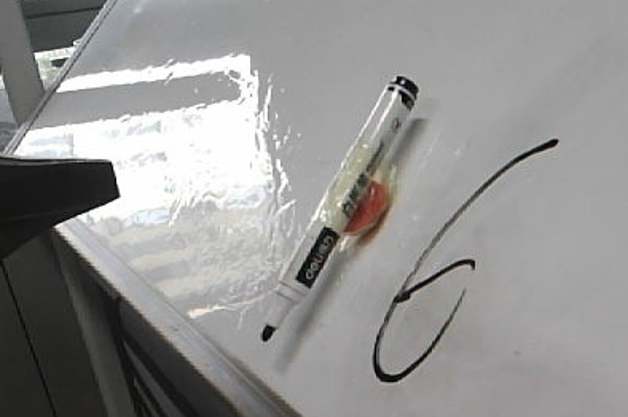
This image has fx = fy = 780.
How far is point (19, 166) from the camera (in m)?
0.391
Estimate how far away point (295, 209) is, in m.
0.428
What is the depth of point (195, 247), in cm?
48.7
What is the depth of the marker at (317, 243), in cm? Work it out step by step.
Physical size ≈ 13.8 cm
Opposite edges: (265, 340), (407, 79)
Size in pixels = √((407 − 265)² + (340 − 79)²) = 297 px
Distance from the camera = focal length × physical size ÷ size in pixels = 780 × 13.8 ÷ 297 = 36.2 cm
